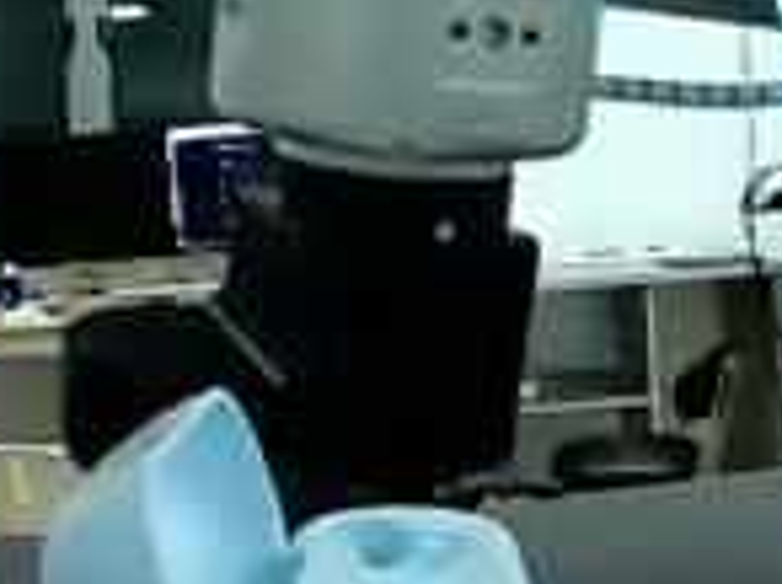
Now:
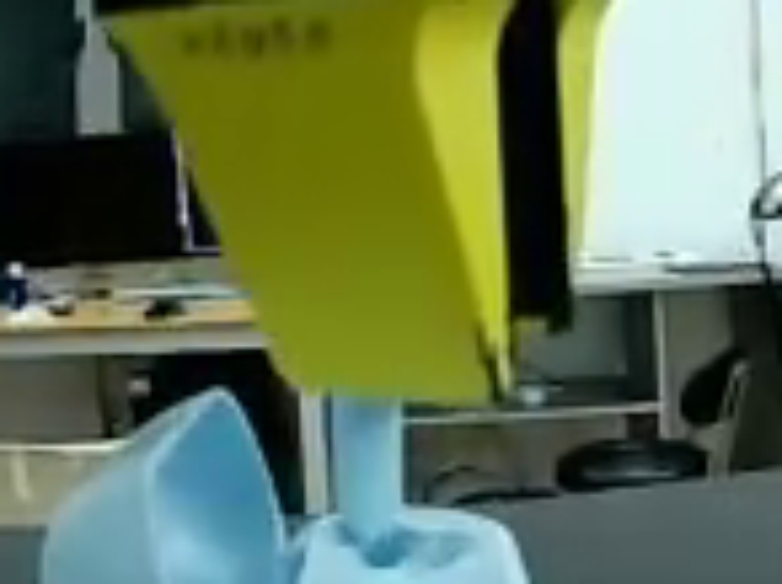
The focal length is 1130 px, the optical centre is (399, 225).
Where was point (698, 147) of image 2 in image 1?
[689, 141]
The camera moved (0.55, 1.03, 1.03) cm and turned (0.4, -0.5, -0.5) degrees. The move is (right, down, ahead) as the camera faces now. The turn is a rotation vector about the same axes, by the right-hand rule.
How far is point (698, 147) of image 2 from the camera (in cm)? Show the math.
Match in image 1: (689, 141)
Lens distortion: too large to triangulate
Estimated depth ≈ 283.2 cm
